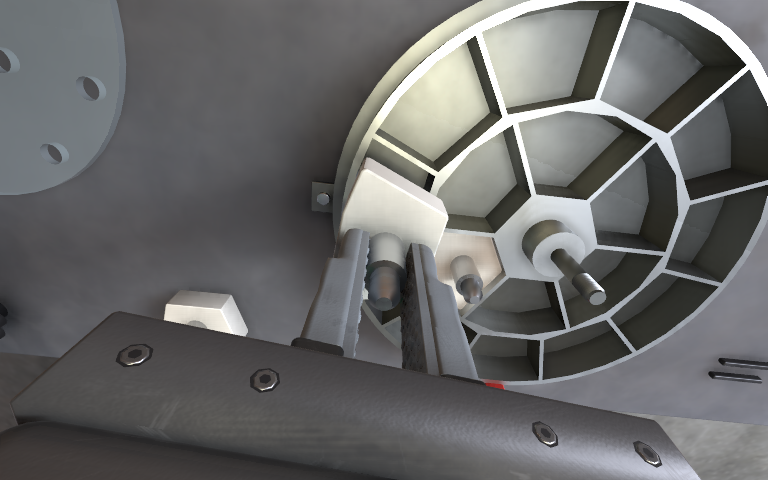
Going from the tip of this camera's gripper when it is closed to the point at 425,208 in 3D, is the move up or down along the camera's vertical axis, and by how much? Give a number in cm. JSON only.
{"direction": "up", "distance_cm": 2.1}

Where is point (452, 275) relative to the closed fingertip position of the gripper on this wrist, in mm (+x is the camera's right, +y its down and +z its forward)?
(48, 18, 83)

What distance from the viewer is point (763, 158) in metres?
0.205

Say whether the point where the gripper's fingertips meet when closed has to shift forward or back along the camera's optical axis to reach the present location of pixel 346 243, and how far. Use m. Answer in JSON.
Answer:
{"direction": "back", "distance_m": 0.021}

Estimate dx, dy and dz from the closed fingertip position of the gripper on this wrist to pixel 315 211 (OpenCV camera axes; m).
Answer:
(-0.055, -0.030, 0.113)

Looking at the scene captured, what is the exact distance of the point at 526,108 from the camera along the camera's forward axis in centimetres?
20.1

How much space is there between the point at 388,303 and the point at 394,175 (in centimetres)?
6.4

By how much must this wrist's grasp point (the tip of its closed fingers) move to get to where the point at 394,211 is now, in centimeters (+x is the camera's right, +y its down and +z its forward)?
(0.4, -2.0, -0.4)

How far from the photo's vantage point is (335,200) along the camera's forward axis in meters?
0.248

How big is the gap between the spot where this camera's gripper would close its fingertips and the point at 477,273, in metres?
0.094

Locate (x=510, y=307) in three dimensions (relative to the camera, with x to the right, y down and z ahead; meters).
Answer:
(0.109, 0.058, 0.288)

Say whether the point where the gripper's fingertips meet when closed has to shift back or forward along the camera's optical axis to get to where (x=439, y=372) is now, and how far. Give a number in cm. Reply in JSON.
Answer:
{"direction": "back", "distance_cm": 6.8}

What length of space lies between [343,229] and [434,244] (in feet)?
0.140

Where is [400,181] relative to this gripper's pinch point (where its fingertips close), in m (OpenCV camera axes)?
(0.007, -0.034, 0.001)

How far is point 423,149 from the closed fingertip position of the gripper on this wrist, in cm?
10.7

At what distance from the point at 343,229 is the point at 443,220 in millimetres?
45

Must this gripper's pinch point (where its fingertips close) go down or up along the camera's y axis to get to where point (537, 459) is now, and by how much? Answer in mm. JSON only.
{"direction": "down", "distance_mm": 29}

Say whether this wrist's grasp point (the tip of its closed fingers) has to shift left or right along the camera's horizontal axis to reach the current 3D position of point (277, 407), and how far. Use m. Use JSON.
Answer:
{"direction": "left", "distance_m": 0.017}

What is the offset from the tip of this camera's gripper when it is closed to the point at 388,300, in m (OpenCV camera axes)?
(0.001, 0.015, -0.033)

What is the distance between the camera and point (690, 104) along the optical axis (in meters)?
0.194
